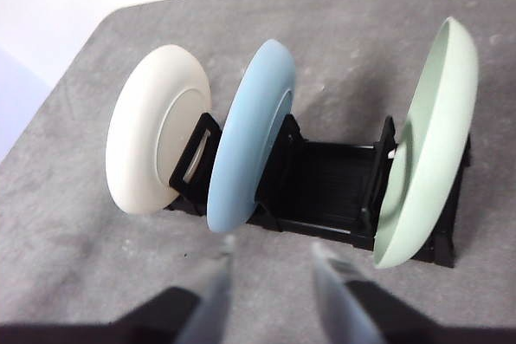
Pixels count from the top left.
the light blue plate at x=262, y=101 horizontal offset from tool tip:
0.9 centimeters to the left.
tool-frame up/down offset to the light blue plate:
1.4 centimeters up.
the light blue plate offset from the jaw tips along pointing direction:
19.6 centimeters.
